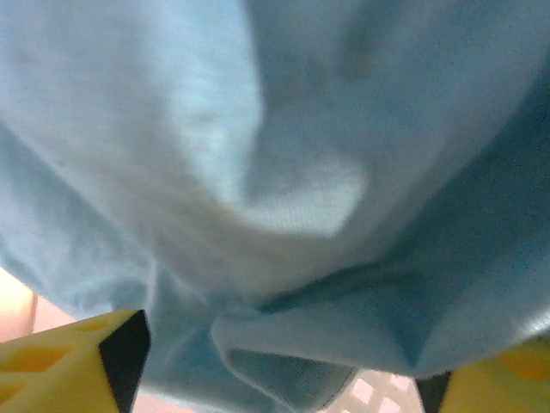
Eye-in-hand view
So how far is the spot at pixel column 458, row 153 from the spot at pixel column 95, row 345, in mm?
84
What depth does the camera see the spot at pixel column 236, row 180 at, in mm?
79
How far away from the viewer does the spot at pixel column 458, row 153 sit, in mm?
66
Need depth of the spot at pixel column 136, row 376 from the camera. Report lengths in mm.
89
What's the range from the camera to the spot at pixel column 95, row 345, in mm?
71
What's the depth to the spot at pixel column 170, row 99, in mm?
76
